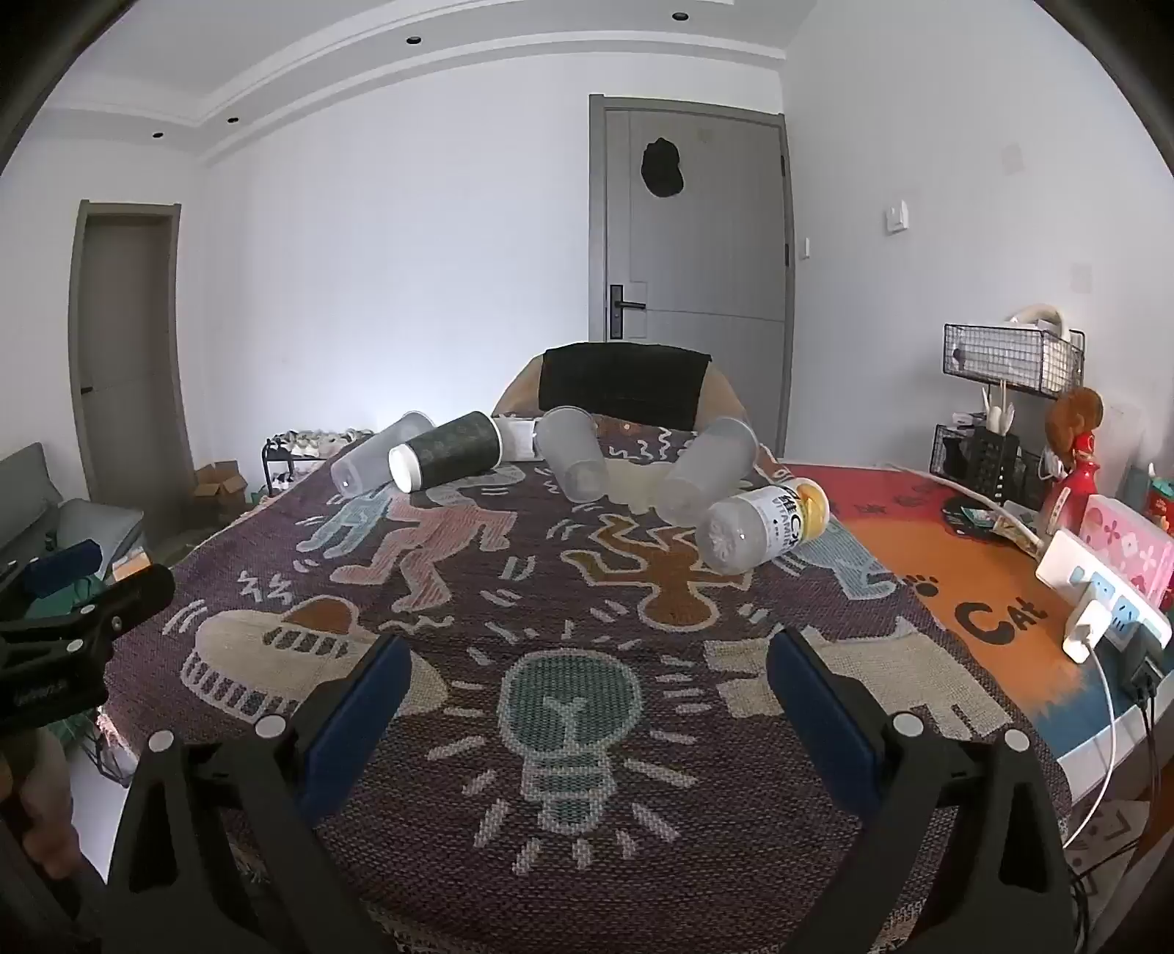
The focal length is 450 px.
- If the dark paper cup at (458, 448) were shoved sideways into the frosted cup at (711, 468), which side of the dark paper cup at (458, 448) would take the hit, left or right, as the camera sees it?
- Right
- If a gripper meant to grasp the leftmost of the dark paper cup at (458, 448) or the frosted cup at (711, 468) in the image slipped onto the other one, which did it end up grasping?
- The frosted cup
